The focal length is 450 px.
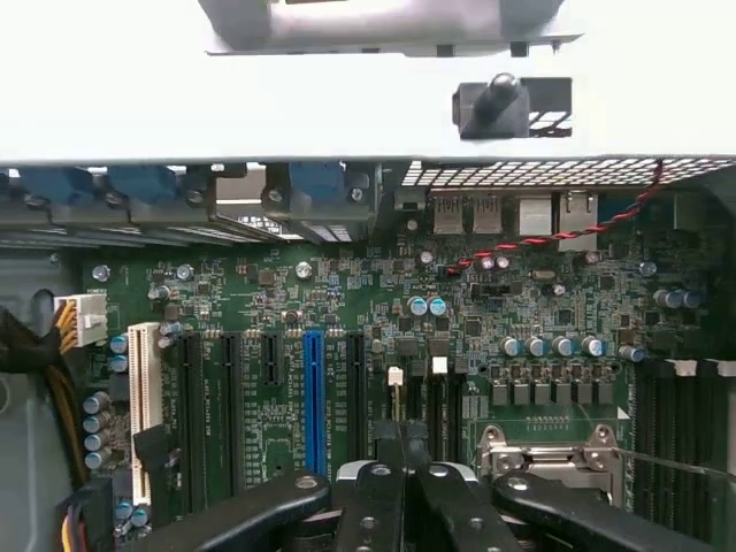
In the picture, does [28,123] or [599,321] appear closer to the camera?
[28,123]

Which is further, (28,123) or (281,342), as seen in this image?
(281,342)

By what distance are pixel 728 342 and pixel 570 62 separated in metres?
0.222

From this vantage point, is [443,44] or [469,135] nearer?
[469,135]

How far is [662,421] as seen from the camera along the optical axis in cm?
22.2

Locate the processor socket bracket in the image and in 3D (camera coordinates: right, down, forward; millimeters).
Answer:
(553,454), at (92, 85, 221)

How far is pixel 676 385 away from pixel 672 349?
19 mm

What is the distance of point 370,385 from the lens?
22.5cm

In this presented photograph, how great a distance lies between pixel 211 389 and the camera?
225 mm

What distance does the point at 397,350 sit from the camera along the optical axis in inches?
8.73

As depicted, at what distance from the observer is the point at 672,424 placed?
0.224 metres

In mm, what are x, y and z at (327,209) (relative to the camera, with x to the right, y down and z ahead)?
(-10, -18, 115)

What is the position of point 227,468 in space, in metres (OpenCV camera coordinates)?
(-0.069, 0.092, 0.222)

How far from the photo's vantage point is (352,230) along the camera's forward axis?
147 millimetres

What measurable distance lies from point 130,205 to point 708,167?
184 mm

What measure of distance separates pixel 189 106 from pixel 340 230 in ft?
0.259

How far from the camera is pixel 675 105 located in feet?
0.240

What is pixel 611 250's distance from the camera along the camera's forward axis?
0.223 metres
